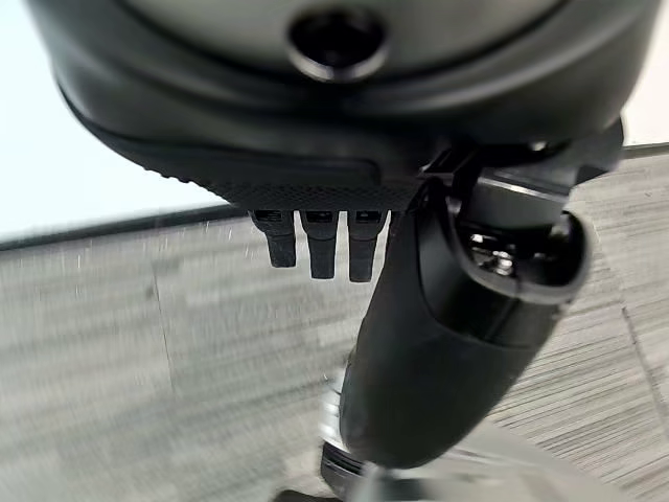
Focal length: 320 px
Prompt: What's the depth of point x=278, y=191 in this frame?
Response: About 7.8 centimeters from the camera.

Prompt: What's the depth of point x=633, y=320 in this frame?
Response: About 71.8 centimeters from the camera.

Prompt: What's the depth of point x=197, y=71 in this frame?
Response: About 4.5 centimeters from the camera.

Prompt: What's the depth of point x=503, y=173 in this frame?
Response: About 5.8 centimeters from the camera.

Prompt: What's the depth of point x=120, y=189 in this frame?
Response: About 53.3 centimeters from the camera.

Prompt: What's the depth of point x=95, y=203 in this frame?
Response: About 53.6 centimeters from the camera.

